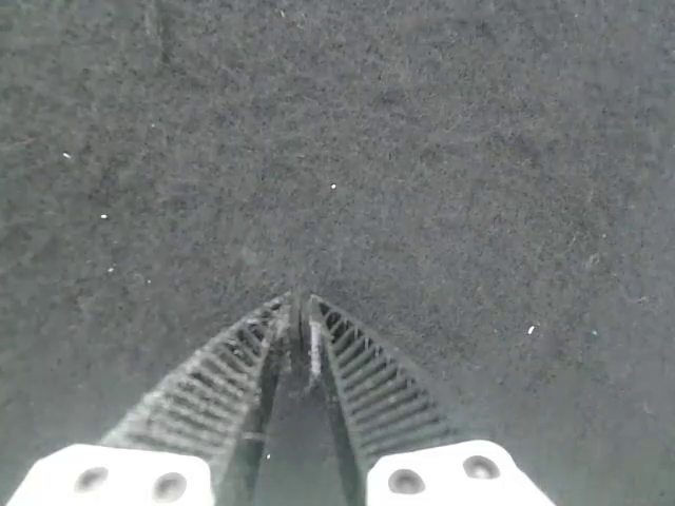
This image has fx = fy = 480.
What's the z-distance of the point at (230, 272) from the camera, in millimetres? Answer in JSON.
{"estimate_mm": 137}
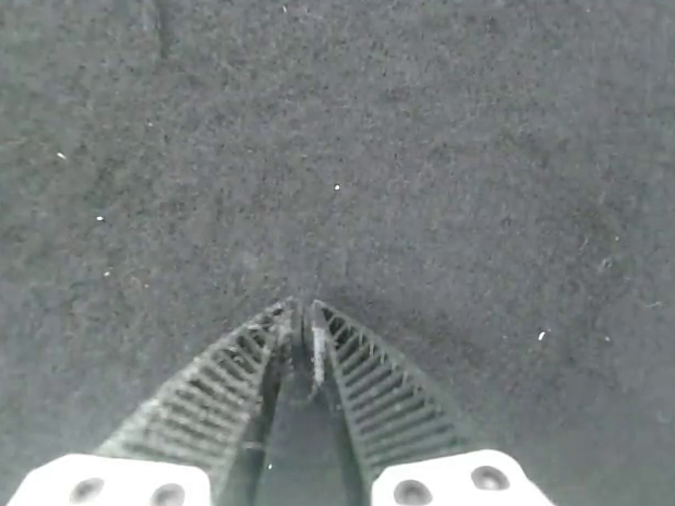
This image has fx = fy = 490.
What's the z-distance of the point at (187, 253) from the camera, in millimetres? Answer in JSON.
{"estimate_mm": 137}
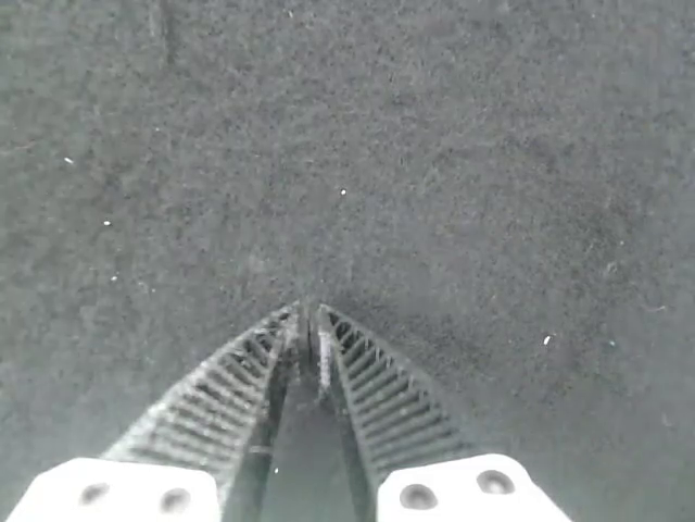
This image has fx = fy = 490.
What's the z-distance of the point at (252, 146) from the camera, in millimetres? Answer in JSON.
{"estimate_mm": 141}
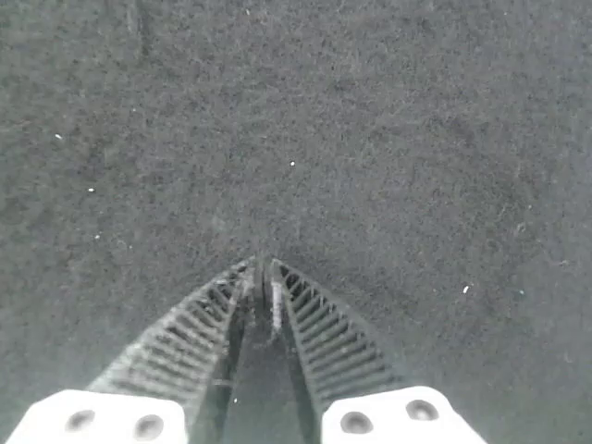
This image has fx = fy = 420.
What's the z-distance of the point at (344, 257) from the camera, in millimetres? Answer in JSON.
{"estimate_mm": 144}
